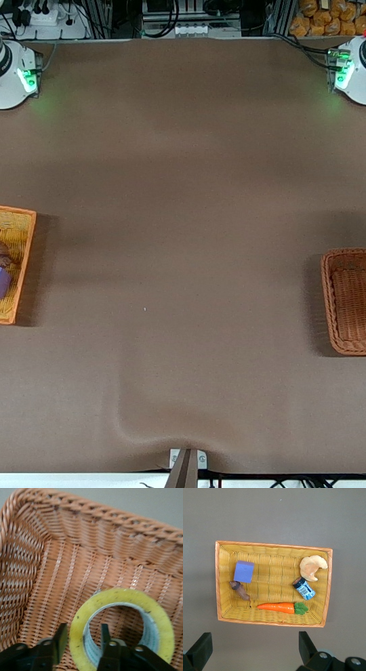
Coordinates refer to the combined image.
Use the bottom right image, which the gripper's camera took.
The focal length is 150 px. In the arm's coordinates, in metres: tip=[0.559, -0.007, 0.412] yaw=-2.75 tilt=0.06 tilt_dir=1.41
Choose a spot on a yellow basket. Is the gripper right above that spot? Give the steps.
Yellow basket: pixel (272, 546)
Spot straight below the gripper: (265, 577)
Offset right in the image ≈ 0.027 m
Offset up in the image ≈ 0.112 m
Image right, in the arm's axes = (cos(yaw), sin(yaw)) = (cos(-2.75), sin(-2.75)) = (-0.924, -0.382)
Image up, in the arm's axes = (-sin(yaw), cos(yaw)) = (0.382, -0.924)
Move = offset right · image right + offset up · image up = 0.027 · (-0.924, -0.382) + 0.112 · (0.382, -0.924) = (0.018, -0.114) m
Goal = tip + move = (0.559, -0.007) + (0.018, -0.114) = (0.577, -0.121) m
Distance to move = √(0.018² + (-0.114)²) = 0.115 m
Lined up (within 0.02 m)? 0.115 ≥ 0.02, so no
